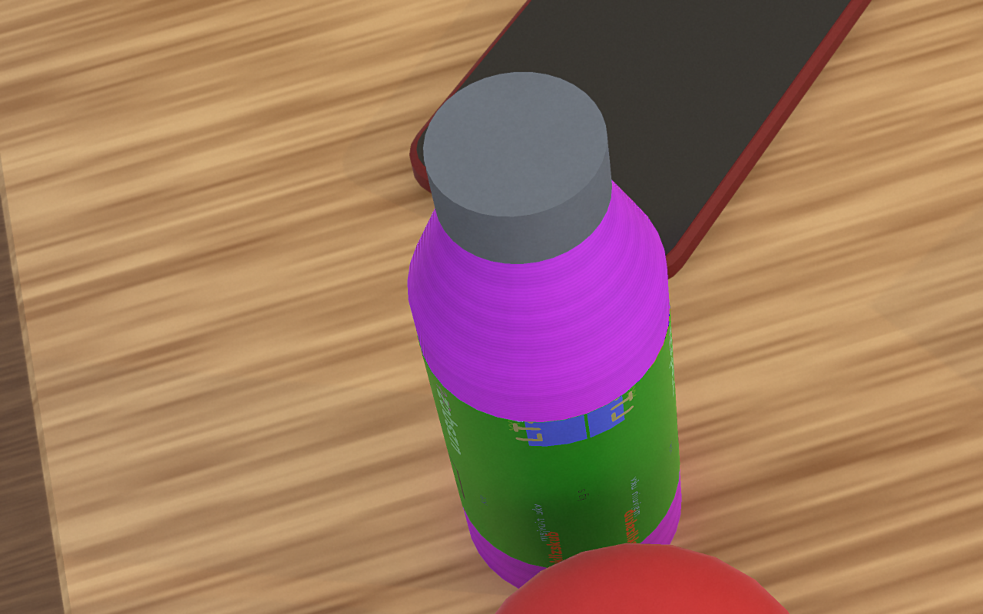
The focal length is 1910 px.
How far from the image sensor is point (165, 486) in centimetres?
42.5

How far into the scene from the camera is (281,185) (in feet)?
1.540

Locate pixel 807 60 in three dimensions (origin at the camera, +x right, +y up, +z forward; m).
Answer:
(0.076, 0.060, 0.462)

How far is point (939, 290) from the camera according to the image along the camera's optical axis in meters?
0.431

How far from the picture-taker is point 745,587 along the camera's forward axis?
338 millimetres

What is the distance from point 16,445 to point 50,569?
0.309 feet

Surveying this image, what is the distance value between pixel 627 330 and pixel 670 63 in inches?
6.03

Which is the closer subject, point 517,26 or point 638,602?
point 638,602

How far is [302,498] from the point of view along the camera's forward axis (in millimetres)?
419

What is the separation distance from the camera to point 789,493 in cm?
40.7

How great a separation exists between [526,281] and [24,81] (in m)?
0.229

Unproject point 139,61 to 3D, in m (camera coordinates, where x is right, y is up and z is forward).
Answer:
(-0.092, 0.064, 0.498)

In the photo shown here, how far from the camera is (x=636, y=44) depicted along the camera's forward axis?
0.471 meters

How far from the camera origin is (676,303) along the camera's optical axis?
43.7cm

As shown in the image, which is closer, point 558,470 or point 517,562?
point 558,470

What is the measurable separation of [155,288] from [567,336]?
16.2 cm

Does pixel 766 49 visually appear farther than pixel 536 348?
Yes

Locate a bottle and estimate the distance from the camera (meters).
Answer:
[544,328], 0.322 meters
